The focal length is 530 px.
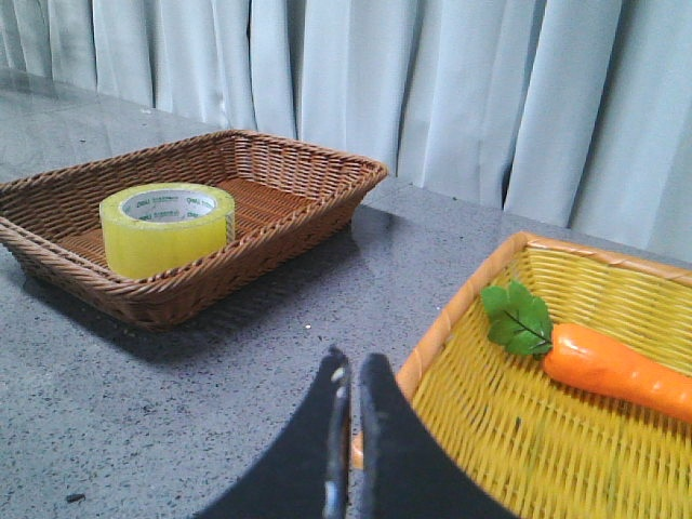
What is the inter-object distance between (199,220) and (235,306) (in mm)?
76

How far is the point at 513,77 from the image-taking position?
0.583 meters

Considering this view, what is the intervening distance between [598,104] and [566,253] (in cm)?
22.8

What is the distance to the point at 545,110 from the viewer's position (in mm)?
579

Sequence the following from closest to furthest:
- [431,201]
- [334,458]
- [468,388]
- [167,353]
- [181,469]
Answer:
[334,458] → [181,469] → [468,388] → [167,353] → [431,201]

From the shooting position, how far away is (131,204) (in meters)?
0.459

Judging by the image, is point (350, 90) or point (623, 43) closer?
point (623, 43)

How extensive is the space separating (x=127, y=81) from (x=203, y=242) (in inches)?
29.23

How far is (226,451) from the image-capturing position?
30.4 cm

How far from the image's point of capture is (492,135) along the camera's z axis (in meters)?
0.618

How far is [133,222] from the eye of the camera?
41.7 cm

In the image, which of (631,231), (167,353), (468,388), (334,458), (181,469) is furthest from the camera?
(631,231)

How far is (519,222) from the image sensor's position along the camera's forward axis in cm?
62.6

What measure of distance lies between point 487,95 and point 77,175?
0.437 meters

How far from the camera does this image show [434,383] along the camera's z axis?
0.945 ft

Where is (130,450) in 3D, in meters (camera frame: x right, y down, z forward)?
(-0.124, 0.114, 0.301)

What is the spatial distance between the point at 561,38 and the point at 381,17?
228mm

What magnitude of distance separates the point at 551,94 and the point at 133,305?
1.524ft

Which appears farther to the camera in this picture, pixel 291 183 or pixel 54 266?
pixel 291 183

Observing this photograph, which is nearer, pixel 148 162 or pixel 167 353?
pixel 167 353

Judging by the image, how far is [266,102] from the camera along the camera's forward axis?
820 millimetres

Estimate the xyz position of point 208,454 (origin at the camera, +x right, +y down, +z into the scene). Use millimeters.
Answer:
(-80, 117, 302)

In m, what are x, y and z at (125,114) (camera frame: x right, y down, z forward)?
(-0.398, -0.238, 0.947)
